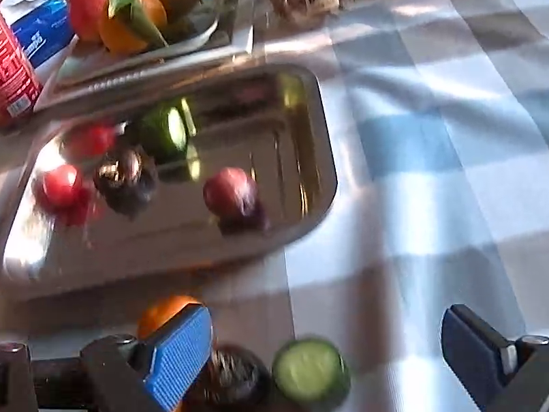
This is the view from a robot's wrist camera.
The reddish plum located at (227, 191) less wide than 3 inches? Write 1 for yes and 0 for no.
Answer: 1
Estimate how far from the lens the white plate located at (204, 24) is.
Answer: 18.7 inches
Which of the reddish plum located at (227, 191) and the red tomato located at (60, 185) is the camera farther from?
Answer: The red tomato
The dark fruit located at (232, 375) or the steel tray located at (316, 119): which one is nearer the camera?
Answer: The dark fruit
